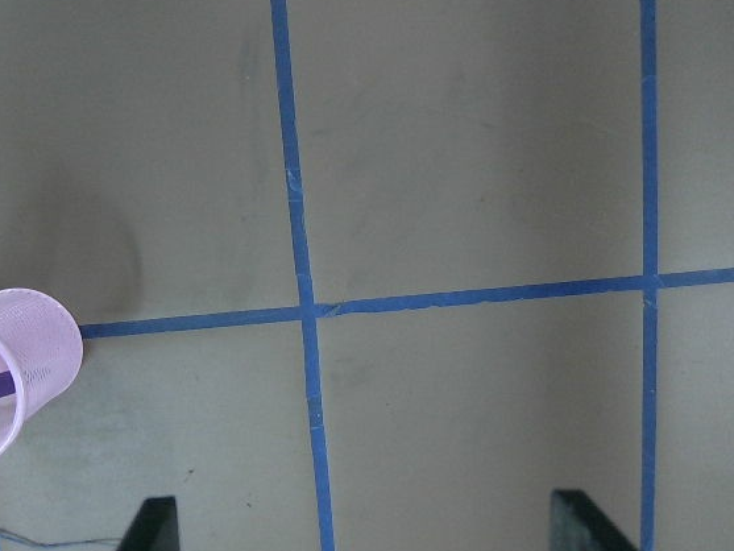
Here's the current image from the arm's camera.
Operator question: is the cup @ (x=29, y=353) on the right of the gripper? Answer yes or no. no
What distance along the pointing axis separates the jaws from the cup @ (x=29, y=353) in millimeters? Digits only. 195
